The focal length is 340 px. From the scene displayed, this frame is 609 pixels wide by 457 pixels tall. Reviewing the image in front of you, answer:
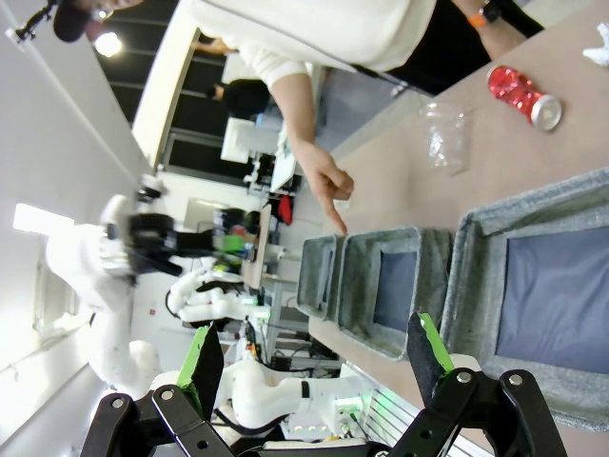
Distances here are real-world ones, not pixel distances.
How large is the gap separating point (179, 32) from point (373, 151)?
6707 mm

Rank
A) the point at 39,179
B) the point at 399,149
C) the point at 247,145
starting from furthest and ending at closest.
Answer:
the point at 247,145 → the point at 39,179 → the point at 399,149

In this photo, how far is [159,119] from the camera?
5524 millimetres

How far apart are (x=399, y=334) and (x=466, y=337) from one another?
22.0cm

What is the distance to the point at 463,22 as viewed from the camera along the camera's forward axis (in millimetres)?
562

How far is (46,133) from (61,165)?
407 mm

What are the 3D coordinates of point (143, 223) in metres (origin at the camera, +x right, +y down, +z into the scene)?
(-0.245, -0.021, 0.497)

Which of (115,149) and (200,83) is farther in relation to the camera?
(200,83)

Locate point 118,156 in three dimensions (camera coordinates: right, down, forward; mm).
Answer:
(-2280, -989, 3813)

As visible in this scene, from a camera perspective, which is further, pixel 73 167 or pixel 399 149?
pixel 73 167

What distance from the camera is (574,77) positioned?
1.031 ft

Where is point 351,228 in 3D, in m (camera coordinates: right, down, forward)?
(0.136, -0.021, 0.968)

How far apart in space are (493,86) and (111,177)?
4206 mm

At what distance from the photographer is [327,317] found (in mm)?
820

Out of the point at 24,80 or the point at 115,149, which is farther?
the point at 115,149

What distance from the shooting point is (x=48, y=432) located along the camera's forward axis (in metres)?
2.078

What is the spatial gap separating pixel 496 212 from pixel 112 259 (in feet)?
1.775

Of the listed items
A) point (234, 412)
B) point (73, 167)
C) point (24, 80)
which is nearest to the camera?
point (234, 412)

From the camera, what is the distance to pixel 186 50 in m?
5.781

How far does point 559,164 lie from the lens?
34.5 cm

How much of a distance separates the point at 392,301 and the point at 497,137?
381 millimetres

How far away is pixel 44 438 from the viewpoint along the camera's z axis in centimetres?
198.2

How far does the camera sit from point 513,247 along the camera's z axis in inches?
15.81
